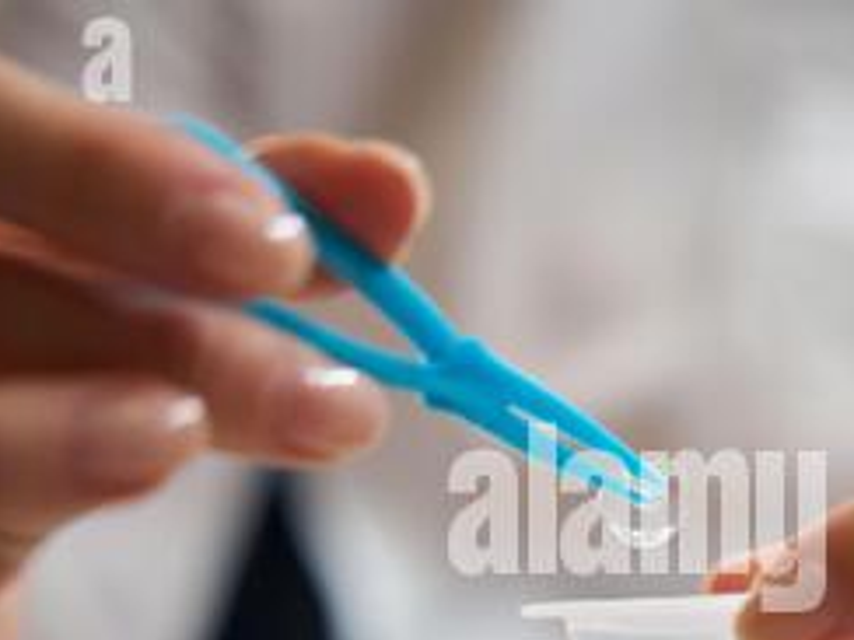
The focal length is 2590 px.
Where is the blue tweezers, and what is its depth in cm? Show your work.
Location: (442, 354)
Edge pixels: (176, 124), (645, 501)
Apparent size = √((645 − 176)² + (501 − 124)²) = 602 px
True size ≈ 5.3 cm
Depth = focal length × true size / apparent size = 2590 × 5.3 / 602 = 22.8 cm
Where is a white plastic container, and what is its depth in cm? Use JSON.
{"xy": [649, 638], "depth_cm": 24.2}
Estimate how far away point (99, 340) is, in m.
0.22
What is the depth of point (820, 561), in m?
0.23
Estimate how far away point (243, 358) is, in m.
0.22
